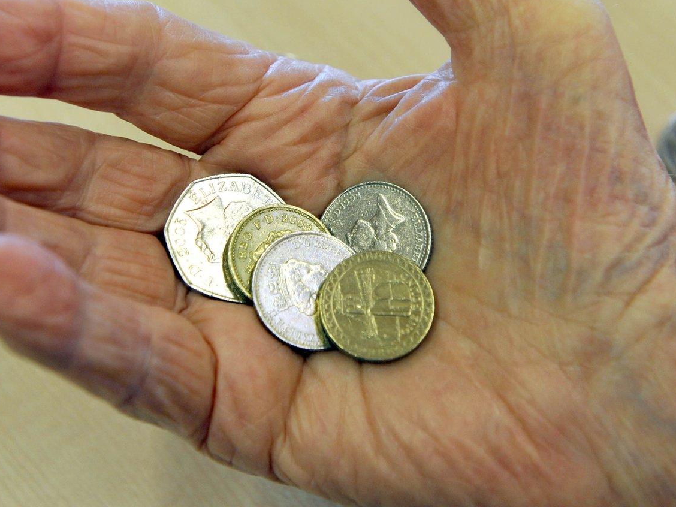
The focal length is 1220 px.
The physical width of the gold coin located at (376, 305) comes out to 0.8 inches.
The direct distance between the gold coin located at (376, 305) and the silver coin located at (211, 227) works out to 1.3 inches.
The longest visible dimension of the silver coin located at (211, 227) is 0.9 inches.
